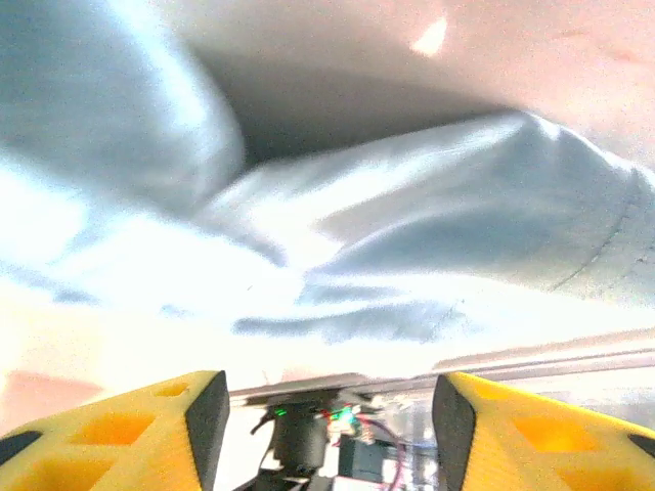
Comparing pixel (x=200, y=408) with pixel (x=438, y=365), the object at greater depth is pixel (x=438, y=365).
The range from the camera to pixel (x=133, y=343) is 28 cm.
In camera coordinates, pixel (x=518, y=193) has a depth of 9 cm.
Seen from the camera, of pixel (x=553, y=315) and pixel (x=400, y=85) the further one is pixel (x=553, y=315).
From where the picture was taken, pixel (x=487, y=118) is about 8 cm away.
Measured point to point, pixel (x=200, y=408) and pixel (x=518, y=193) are 8 cm apart.
